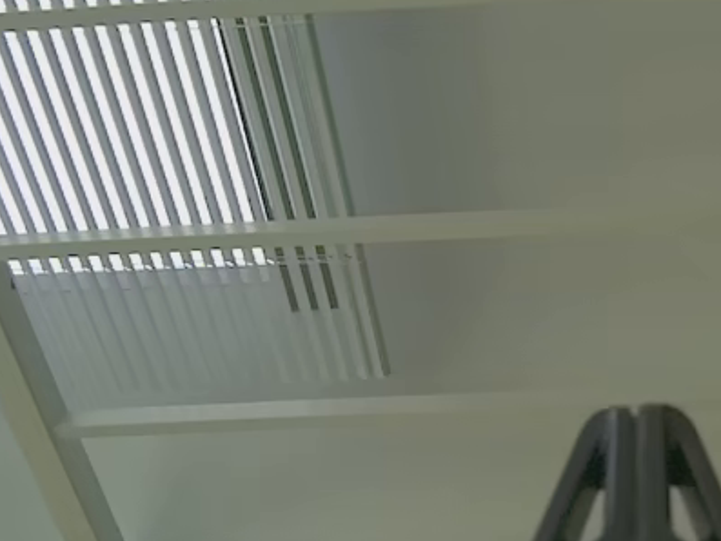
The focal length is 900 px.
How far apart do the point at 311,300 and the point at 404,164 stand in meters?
0.193

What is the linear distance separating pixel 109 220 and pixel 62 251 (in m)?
0.083

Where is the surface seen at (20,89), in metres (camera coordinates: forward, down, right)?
(0.915, -0.157, -0.290)

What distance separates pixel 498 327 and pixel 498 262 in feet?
0.286

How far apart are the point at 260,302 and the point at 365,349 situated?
0.128 m

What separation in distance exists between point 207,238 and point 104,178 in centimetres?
14.8

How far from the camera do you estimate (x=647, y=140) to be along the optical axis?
94.2 cm

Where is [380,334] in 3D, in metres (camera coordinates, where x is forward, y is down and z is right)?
(1.079, 0.076, 0.026)

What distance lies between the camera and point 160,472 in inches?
44.14

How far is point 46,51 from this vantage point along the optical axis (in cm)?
89.0

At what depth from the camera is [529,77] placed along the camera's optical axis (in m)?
0.941

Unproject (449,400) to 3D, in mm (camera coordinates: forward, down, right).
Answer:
(893, 129, 88)

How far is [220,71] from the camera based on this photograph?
0.874 meters

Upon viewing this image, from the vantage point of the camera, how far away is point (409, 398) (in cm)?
90.3

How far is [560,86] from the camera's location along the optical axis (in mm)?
938

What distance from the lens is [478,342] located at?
1.095 m

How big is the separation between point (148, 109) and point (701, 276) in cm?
60.3

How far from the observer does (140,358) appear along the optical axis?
1126 millimetres
